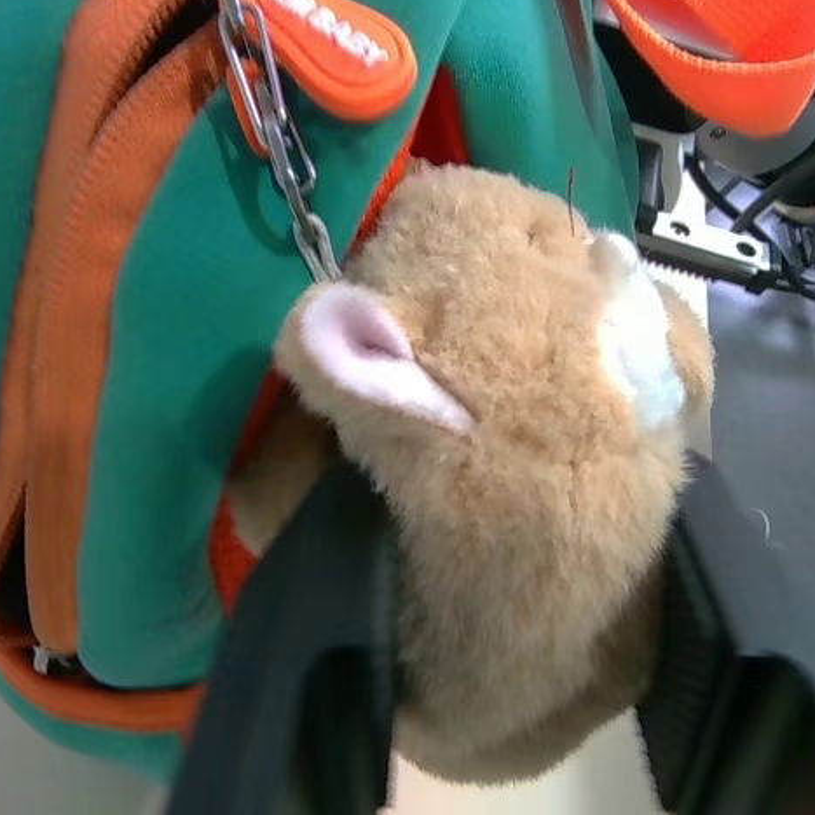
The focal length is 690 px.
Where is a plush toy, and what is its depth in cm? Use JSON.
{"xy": [506, 552], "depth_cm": 6.3}
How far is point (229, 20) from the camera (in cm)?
7.6
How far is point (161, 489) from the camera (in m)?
0.090
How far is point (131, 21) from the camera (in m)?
0.078
